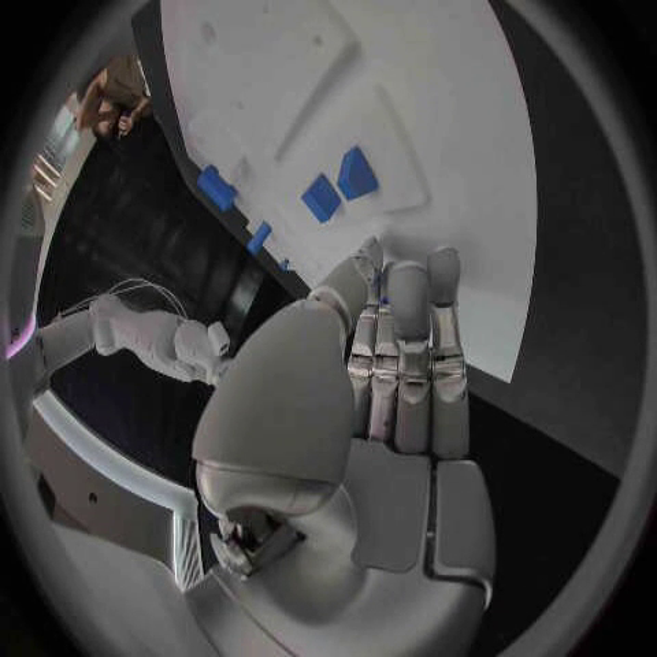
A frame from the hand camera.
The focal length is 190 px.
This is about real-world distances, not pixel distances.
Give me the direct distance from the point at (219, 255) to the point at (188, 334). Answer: approximately 53.2 centimeters
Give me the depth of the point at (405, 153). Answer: approximately 6.2 centimeters
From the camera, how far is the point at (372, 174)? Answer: approximately 8.0 centimeters
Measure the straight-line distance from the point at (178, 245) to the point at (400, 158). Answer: approximately 88.4 centimeters
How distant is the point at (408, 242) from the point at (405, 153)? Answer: approximately 5.7 centimeters
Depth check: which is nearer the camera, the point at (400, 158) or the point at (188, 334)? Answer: the point at (400, 158)
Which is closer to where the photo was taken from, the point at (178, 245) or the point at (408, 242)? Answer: the point at (408, 242)
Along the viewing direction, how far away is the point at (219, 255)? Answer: approximately 71.7 centimeters
